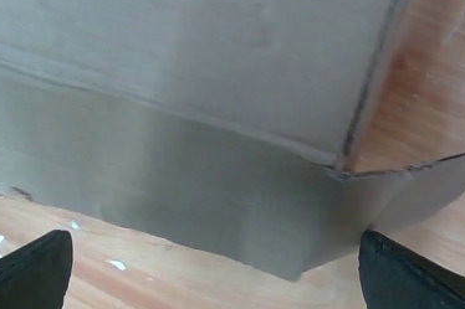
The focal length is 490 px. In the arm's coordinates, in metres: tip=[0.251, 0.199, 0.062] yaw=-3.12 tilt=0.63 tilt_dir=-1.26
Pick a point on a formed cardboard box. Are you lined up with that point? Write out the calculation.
Formed cardboard box: at (153, 57)
Where the gripper would land, going straight down: (197, 241)
Gap right in the image ≈ -0.006 m
Gap up in the image ≈ 0.055 m
Image right, in the arm's axes = (cos(yaw), sin(yaw)) = (cos(-3.12), sin(-3.12)) = (-1.000, -0.022)
Image up, in the arm's axes = (-sin(yaw), cos(yaw)) = (0.022, -1.000)
Move = gap right × image right + gap up × image up = -0.006 × (-1.000, -0.022) + 0.055 × (0.022, -1.000) = (0.007, -0.055) m
New position = tip + move = (0.251, 0.199) + (0.007, -0.055) = (0.258, 0.144) m
Length of the move = √(0.007² + (-0.055)²) = 0.055 m
Lined up (within 0.02 m)? 0.055 ≥ 0.02, so no
